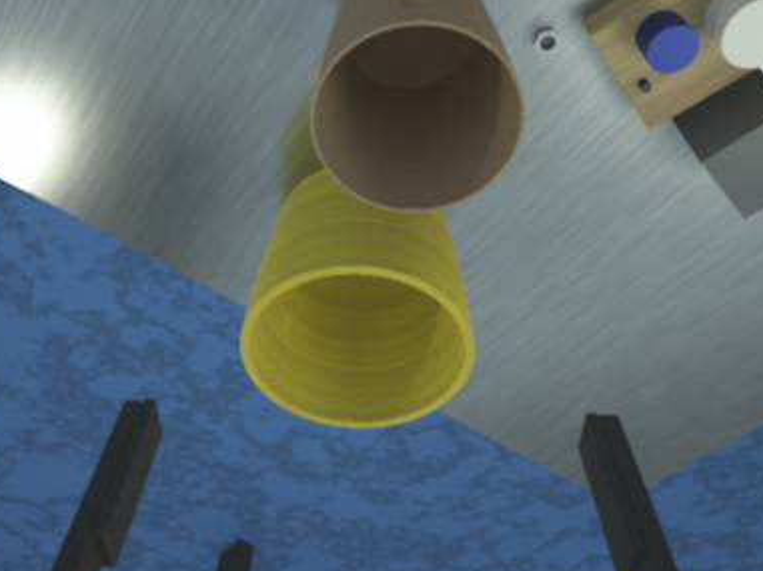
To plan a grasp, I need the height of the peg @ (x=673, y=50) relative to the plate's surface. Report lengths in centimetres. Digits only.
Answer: 2.1
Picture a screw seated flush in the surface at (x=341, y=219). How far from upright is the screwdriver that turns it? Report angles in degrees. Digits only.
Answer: 87
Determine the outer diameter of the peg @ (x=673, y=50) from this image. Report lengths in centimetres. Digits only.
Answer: 2.4
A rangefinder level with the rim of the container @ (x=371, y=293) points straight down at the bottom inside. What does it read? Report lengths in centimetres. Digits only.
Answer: 10.1
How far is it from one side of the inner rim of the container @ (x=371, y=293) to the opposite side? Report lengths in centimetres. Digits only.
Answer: 11.5
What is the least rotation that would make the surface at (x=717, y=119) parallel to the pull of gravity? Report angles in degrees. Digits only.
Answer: 0
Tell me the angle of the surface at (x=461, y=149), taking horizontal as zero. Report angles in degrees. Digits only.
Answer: 88
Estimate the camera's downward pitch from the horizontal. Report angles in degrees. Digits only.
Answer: 48
